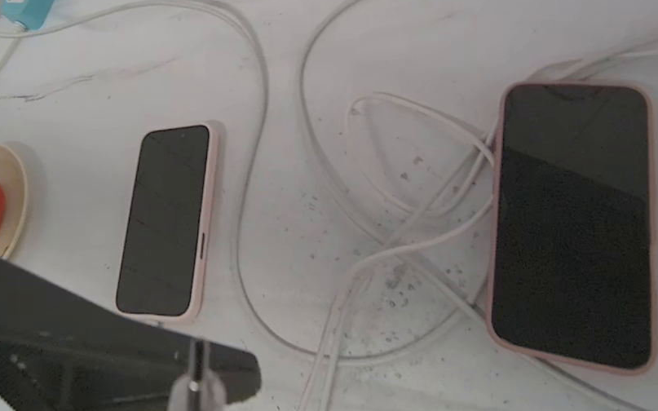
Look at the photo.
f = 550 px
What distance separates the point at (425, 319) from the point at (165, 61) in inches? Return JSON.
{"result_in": 12.0}
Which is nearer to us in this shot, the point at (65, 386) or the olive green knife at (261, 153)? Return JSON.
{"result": null}
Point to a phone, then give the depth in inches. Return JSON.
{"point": [571, 224], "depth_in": 13.6}
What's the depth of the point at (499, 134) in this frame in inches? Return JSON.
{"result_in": 14.5}
